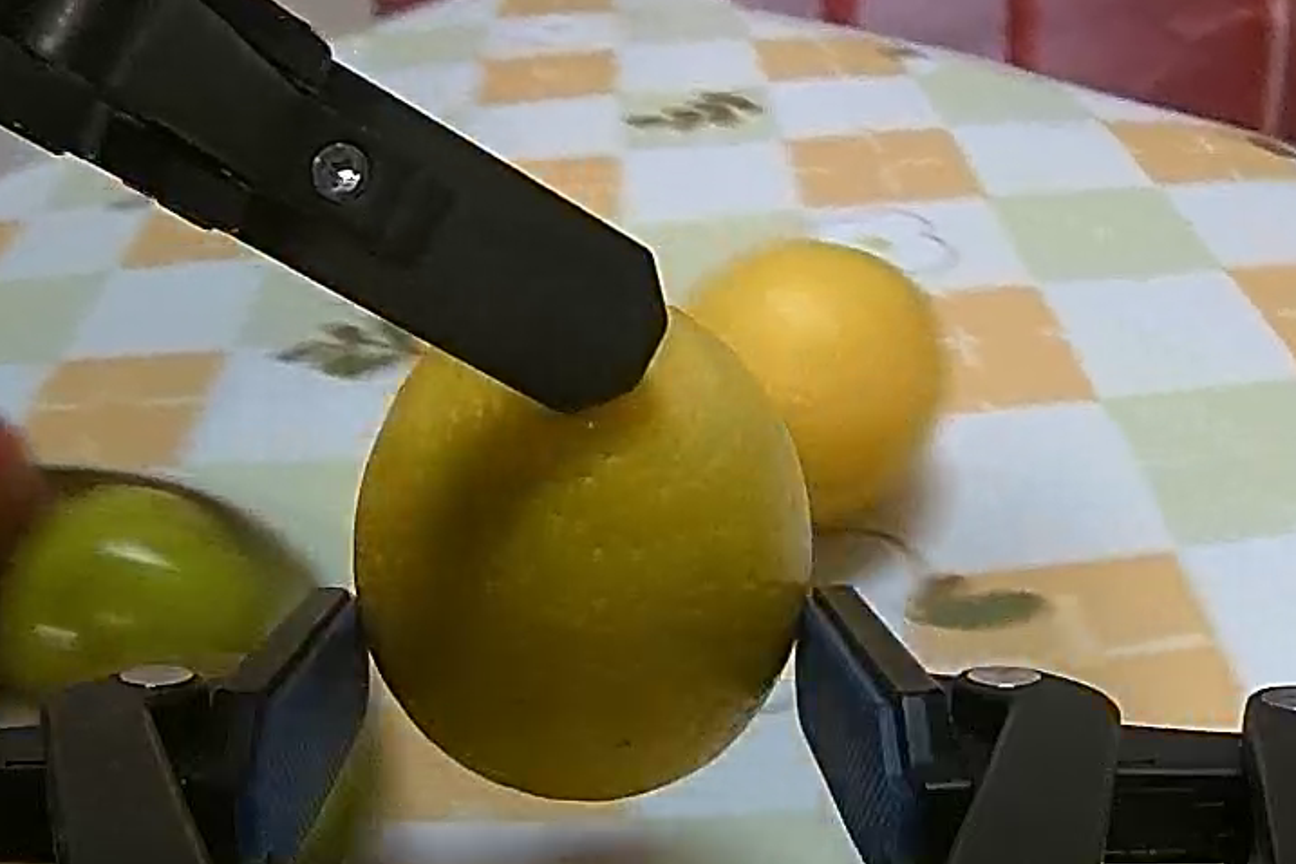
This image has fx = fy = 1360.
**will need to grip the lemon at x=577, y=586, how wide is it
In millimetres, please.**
45 millimetres

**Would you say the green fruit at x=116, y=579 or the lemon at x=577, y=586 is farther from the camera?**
The green fruit

